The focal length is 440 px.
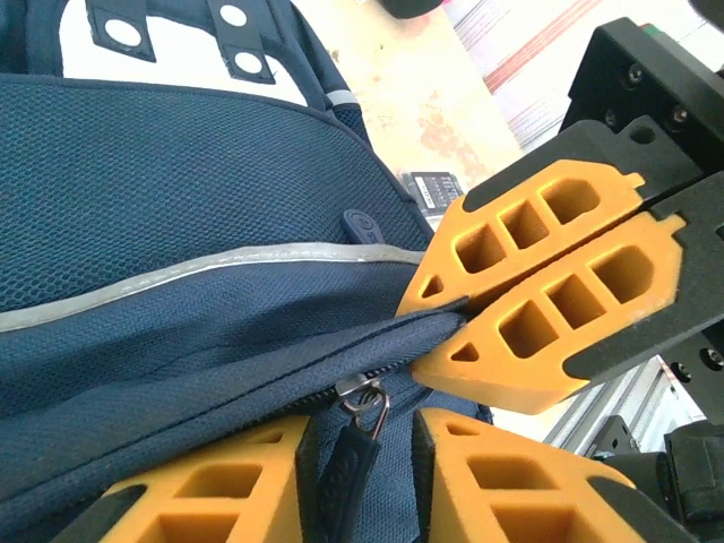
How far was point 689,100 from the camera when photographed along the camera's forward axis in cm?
10.1

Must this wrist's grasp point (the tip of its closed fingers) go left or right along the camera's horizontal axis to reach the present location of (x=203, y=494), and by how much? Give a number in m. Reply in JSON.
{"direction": "left", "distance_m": 0.025}

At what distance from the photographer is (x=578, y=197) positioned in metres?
0.106

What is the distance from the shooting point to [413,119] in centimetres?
49.8

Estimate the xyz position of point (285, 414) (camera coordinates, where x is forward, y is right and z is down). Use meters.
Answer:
(0.084, -0.014, 0.028)

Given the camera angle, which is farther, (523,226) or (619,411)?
(619,411)

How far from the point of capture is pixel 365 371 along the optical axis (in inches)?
3.50

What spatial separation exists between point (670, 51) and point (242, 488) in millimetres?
137

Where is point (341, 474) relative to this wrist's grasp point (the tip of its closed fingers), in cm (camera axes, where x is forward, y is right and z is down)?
(-0.8, -0.4, 0.6)

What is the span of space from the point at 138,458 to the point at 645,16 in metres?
0.733

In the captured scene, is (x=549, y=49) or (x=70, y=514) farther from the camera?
(x=549, y=49)

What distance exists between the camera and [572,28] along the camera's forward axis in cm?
62.4

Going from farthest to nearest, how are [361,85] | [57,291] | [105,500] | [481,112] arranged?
[481,112] → [361,85] → [57,291] → [105,500]

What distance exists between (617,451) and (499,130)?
43.2 centimetres

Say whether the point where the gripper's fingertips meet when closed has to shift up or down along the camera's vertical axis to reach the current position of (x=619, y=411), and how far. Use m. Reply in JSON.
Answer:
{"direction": "down", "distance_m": 0.136}

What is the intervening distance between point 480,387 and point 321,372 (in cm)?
4.3

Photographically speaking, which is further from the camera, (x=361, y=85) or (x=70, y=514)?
(x=361, y=85)

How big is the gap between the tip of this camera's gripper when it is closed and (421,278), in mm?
40

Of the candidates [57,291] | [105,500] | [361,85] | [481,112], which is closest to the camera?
[105,500]

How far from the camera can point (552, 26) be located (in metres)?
0.640

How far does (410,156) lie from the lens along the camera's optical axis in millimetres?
463

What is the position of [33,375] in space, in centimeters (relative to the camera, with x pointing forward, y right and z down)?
(8.6, -6.4, 2.1)

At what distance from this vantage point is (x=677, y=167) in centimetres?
9.9

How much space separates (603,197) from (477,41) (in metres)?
0.732

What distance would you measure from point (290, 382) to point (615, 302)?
0.229ft

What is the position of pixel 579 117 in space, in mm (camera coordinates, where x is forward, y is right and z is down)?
(131, 67, -45)

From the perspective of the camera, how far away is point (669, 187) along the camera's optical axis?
3.82 inches
